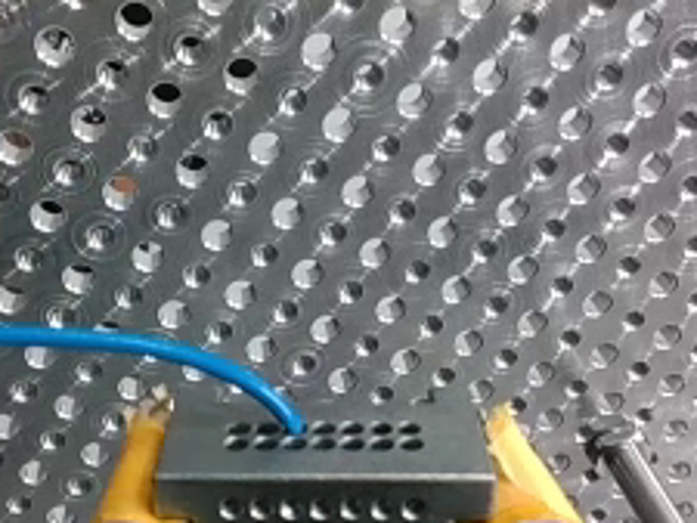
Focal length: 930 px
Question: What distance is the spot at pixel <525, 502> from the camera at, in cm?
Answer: 11.8 cm

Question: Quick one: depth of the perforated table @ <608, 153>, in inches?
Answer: 10.3 in

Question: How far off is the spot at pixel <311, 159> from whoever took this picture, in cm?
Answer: 24.7 cm

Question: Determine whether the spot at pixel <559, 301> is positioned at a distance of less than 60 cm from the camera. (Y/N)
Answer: Y

